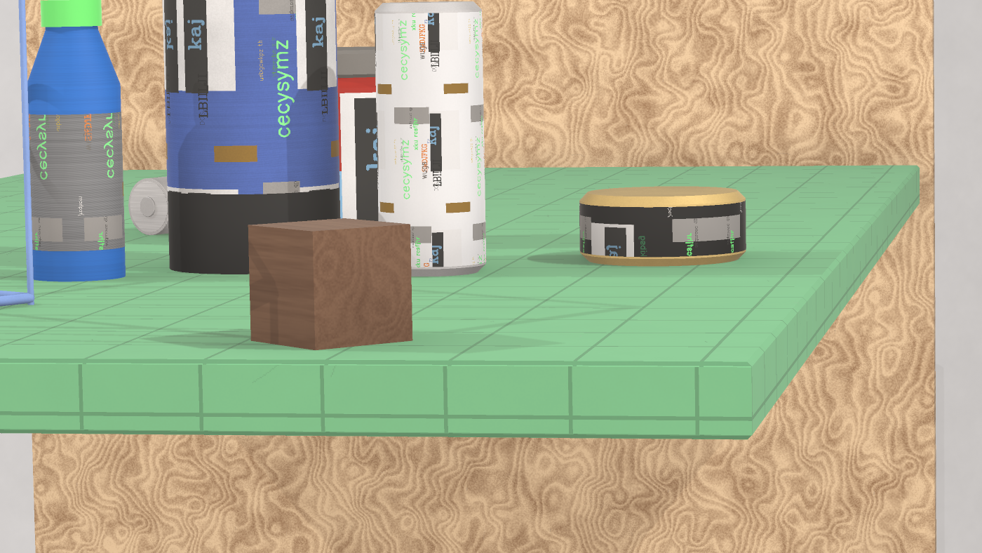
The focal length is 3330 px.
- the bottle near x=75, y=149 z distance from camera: 164 centimeters
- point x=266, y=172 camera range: 166 centimeters
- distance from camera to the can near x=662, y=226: 166 centimeters
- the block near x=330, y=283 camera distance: 133 centimeters
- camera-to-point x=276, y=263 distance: 135 centimeters
